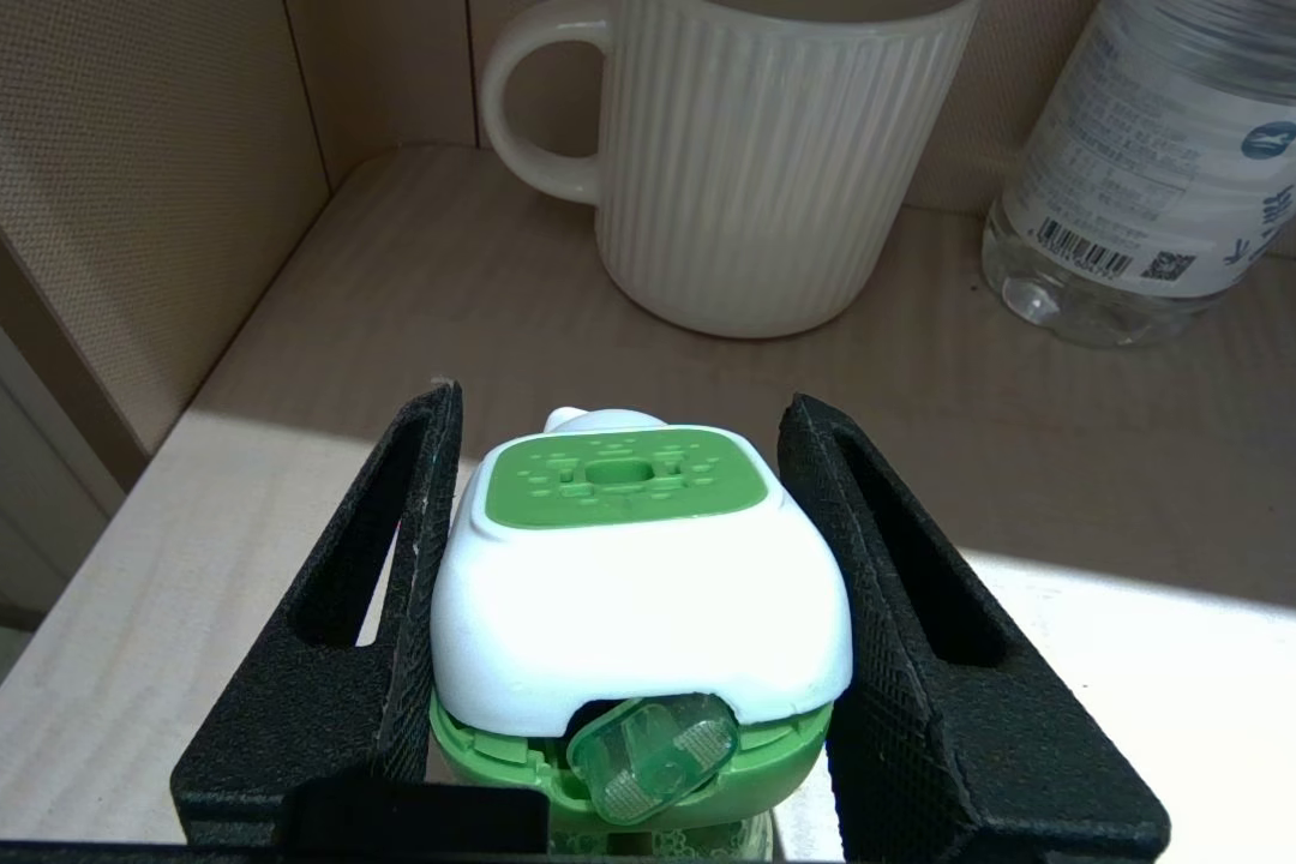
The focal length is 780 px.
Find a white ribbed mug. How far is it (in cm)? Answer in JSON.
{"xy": [772, 109], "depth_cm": 18.4}
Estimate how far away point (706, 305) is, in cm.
23.0
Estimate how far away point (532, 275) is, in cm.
25.3
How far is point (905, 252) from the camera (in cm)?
26.8
